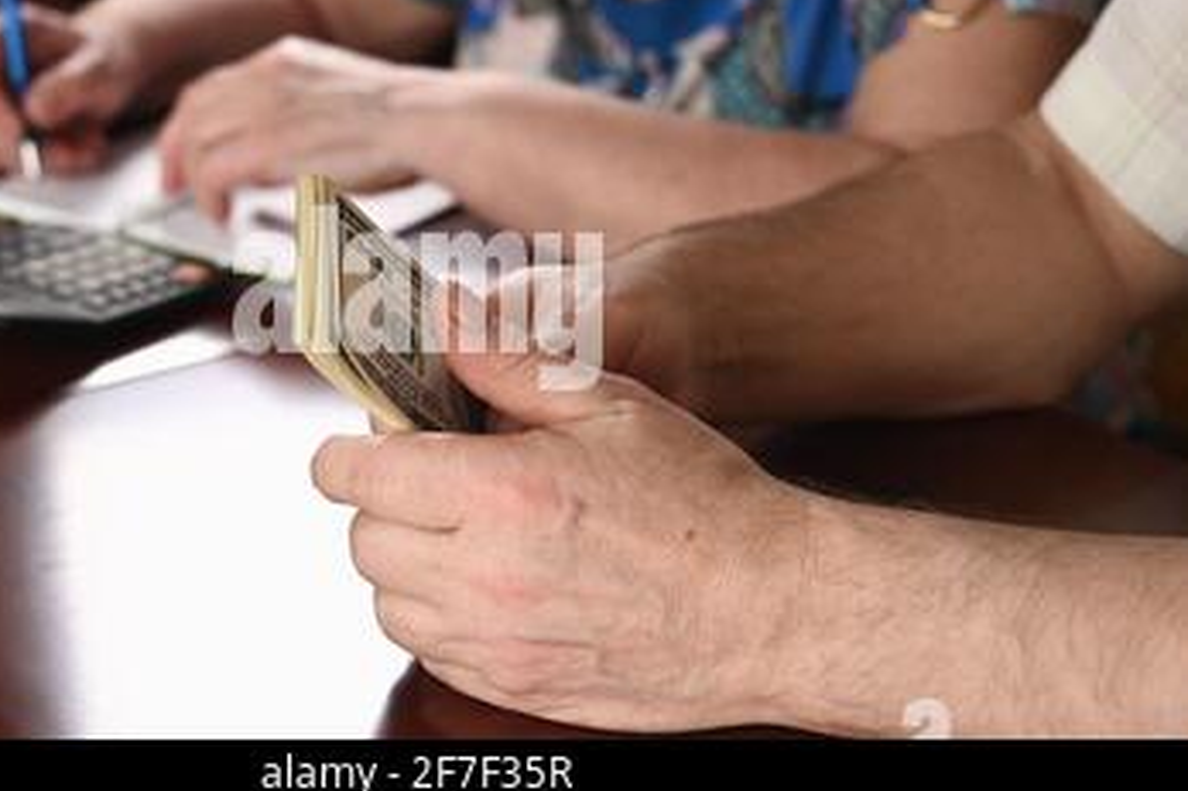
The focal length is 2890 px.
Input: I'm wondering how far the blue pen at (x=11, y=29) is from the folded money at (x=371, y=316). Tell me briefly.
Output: Just about 57 centimeters.
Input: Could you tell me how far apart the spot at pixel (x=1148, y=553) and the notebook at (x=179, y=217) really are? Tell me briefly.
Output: About 56 centimeters apart.
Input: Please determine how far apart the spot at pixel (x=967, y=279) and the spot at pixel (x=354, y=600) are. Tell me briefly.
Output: Roughly 33 centimeters in a straight line.
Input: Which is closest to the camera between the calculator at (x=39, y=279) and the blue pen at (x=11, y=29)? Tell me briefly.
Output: Closer: the calculator
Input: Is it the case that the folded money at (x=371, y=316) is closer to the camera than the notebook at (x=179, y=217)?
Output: yes
